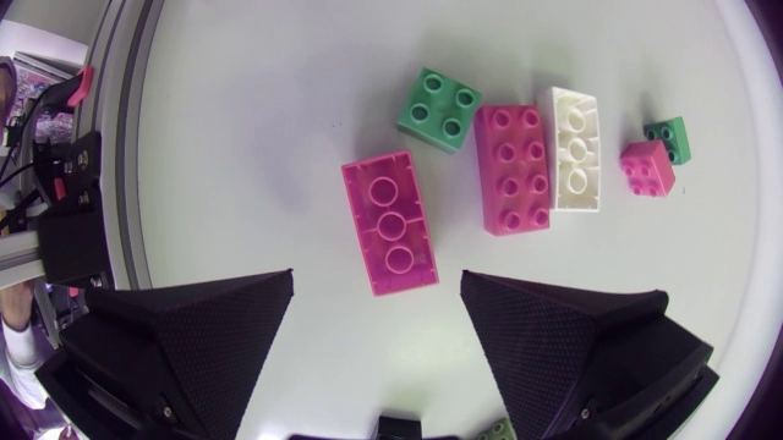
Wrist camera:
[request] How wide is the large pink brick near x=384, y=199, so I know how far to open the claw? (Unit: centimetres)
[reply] 3.2 cm
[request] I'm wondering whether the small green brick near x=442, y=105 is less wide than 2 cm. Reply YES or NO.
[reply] NO
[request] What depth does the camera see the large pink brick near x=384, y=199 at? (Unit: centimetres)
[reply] 12.4 cm
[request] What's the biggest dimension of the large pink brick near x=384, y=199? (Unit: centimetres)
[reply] 6.2 cm
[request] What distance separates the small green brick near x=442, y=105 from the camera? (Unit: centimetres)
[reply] 12.0 cm
